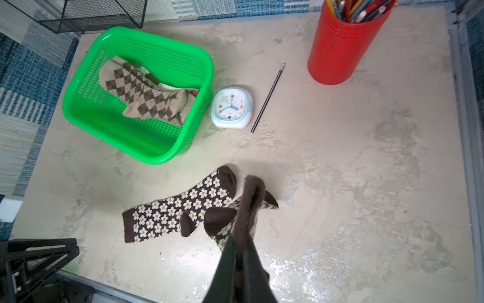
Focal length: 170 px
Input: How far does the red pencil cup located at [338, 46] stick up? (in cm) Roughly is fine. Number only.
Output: 14
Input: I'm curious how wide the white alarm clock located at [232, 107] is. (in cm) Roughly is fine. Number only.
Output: 10
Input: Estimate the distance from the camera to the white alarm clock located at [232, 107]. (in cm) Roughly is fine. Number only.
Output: 41
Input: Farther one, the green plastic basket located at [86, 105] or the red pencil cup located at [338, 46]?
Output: green plastic basket
